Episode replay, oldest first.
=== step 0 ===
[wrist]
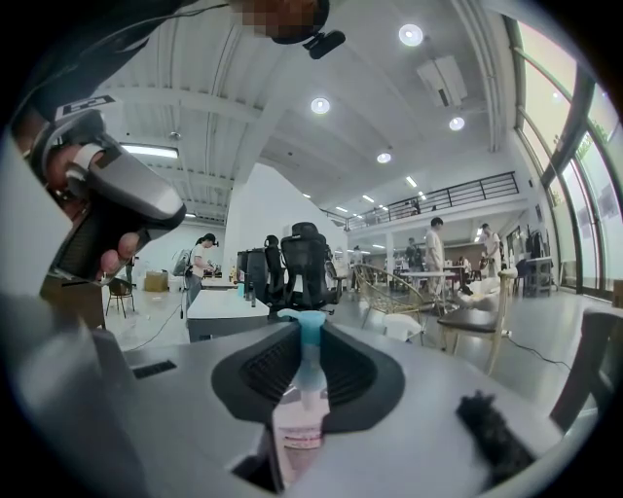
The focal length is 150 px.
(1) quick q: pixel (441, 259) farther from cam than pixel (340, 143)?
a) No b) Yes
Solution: a)
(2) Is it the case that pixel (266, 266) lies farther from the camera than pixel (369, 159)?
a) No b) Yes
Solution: a)
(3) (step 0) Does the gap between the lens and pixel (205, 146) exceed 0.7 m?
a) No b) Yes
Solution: b)
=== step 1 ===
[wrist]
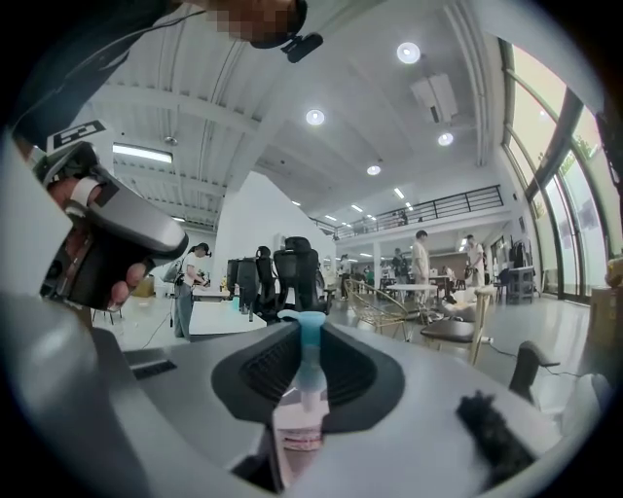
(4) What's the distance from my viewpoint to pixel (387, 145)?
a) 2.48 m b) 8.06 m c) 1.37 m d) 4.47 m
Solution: d)
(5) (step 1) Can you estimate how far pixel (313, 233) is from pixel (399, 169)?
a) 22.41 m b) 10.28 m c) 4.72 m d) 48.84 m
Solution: c)
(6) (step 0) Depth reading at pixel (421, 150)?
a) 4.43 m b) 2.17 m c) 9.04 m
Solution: a)
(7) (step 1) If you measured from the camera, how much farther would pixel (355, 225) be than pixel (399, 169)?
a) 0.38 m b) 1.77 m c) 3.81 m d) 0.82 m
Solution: b)
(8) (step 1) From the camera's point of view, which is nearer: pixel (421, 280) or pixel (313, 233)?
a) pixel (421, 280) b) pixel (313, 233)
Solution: a)
